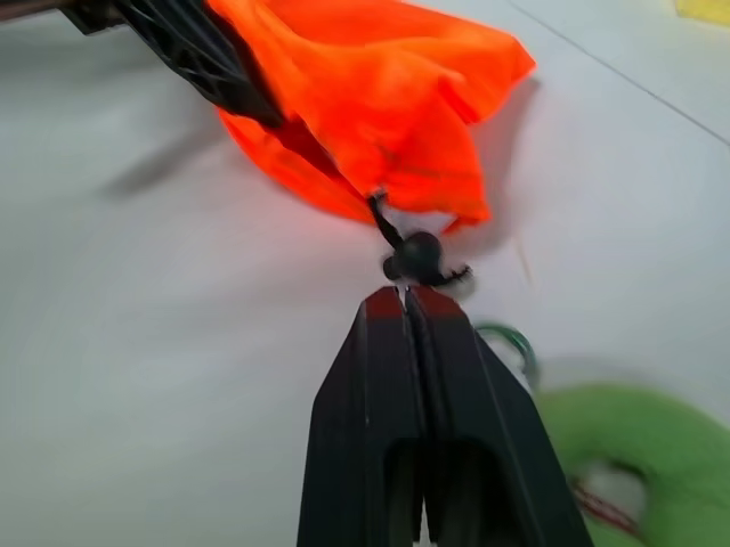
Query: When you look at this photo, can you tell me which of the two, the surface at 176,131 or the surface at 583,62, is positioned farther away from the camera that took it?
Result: the surface at 583,62
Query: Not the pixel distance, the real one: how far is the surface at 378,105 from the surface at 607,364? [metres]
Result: 0.109 m
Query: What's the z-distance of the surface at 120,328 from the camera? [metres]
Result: 0.138 m
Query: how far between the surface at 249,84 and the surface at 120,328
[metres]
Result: 0.086 m
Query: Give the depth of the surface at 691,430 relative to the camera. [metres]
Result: 0.129 m
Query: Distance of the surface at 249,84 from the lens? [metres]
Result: 0.143 m
